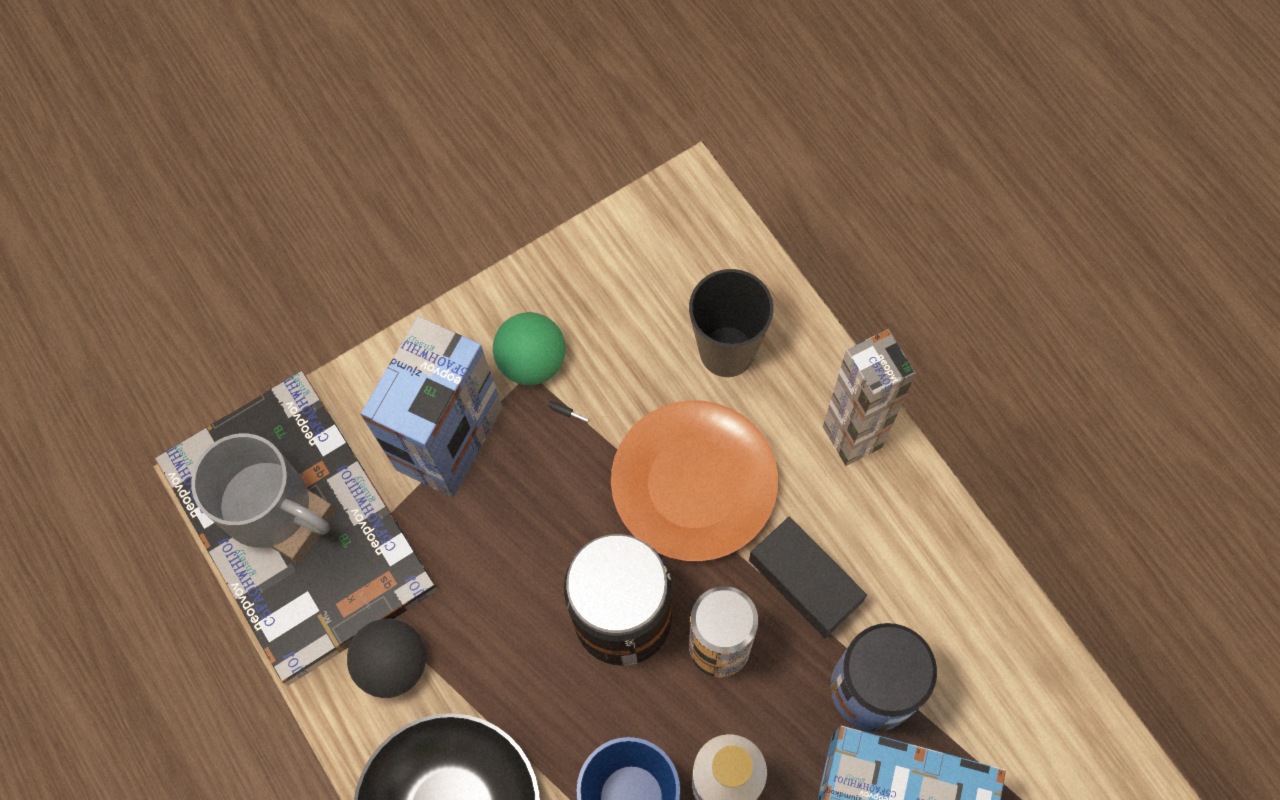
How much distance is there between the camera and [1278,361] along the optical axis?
2033mm

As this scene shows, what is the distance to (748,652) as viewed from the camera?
120.7 centimetres

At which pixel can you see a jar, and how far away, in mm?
[619,599], 1143 mm

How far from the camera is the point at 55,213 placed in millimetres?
2152

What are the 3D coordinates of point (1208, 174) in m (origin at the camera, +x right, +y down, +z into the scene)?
(0.827, -0.328, 2.130)

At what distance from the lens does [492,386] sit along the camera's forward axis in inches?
50.73

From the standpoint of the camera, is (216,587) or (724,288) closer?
(724,288)

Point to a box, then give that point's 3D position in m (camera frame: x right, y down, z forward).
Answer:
(867,396), at (0.180, -0.003, 1.160)

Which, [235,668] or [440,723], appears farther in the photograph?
[235,668]

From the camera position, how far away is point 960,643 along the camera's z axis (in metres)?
1.273

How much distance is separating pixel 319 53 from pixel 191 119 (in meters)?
0.216

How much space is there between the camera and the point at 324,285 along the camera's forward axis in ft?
6.903

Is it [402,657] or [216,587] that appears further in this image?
[216,587]

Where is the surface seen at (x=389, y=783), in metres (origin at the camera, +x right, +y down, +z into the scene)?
(-0.211, 0.323, 1.235)

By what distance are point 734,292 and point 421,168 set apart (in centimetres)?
97.5

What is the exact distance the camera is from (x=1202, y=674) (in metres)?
1.894

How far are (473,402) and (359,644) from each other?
0.735 feet

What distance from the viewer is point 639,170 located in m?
2.153

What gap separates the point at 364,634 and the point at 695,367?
387mm
